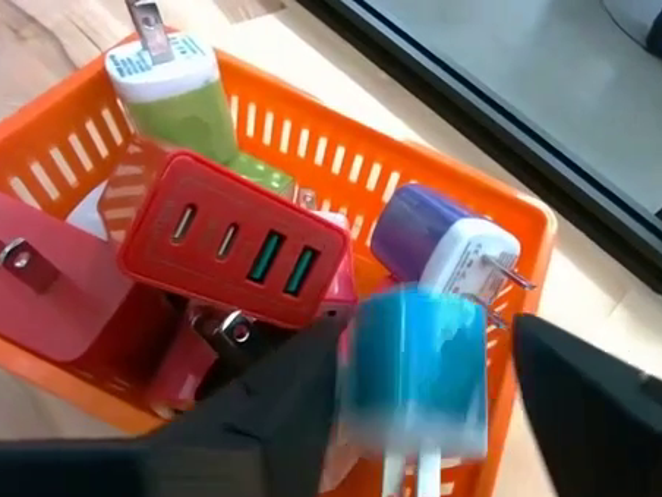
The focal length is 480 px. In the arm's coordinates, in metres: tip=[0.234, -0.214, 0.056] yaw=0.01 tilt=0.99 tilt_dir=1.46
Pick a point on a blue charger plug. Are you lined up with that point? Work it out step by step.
Blue charger plug: pixel (416, 373)
Spot straight below the gripper: (438, 346)
Gap right in the image ≈ -0.005 m
Gap up in the image ≈ -0.007 m
Image right, in the arm's axes = (cos(yaw), sin(yaw)) = (cos(0.01), sin(0.01)) = (1.000, 0.010)
Image up, in the arm's axes = (-sin(yaw), cos(yaw)) = (-0.010, 1.000)
Move = gap right × image right + gap up × image up = -0.005 × (1.000, 0.010) + (-0.007) × (-0.010, 1.000) = (-0.005, -0.007) m
New position = tip + move = (0.234, -0.214) + (-0.005, -0.007) = (0.229, -0.221) m
Length of the move = √((-0.005)² + (-0.007)²) = 0.009 m
Lined up (within 0.02 m)? 0.009 < 0.02, so yes
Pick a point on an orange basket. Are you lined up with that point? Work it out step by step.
Orange basket: pixel (44, 140)
Spot straight below the gripper: (438, 346)
Gap right in the image ≈ -0.111 m
Gap up in the image ≈ 0.058 m
Image right, in the arm's axes = (cos(yaw), sin(yaw)) = (cos(0.01), sin(0.01)) = (1.000, 0.010)
Image up, in the arm's axes = (-sin(yaw), cos(yaw)) = (-0.010, 1.000)
Move = gap right × image right + gap up × image up = -0.111 × (1.000, 0.010) + 0.058 × (-0.010, 1.000) = (-0.112, 0.057) m
New position = tip + move = (0.234, -0.214) + (-0.112, 0.057) = (0.122, -0.157) m
Length of the move = √((-0.112)² + 0.057²) = 0.126 m
Lined up (within 0.02 m)? 0.126 ≥ 0.02, so no
